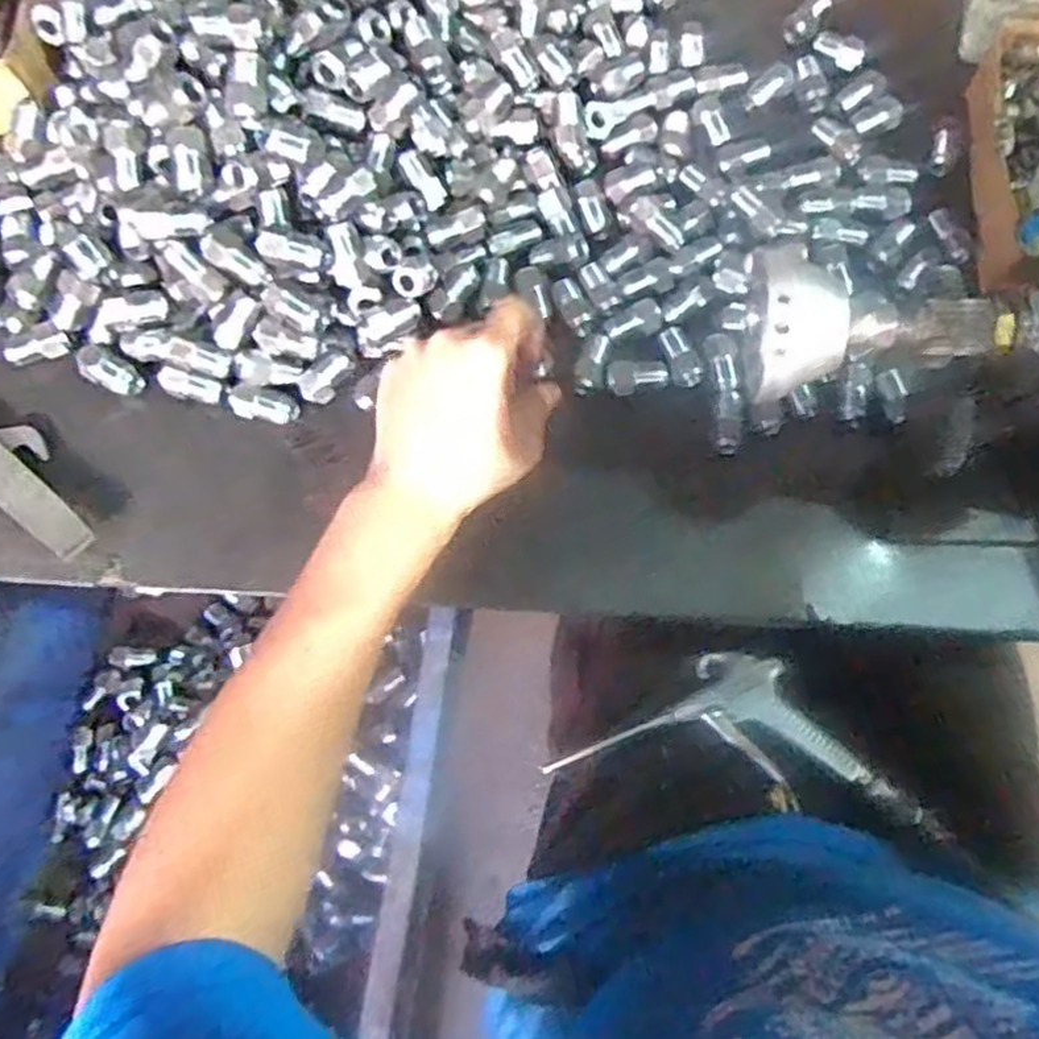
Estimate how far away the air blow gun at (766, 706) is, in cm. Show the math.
Endpoints: (540, 767), (951, 839)
Physical size: about 27.7 cm
Size in pixels = sqrt((951 - 540)^2 + (839 - 767)^2) = 417 px
Focal length: about 830 px
Distance from the camera = focal length * physical size / size in pixels = 830 * 27.7 / 417 = 55.1 cm
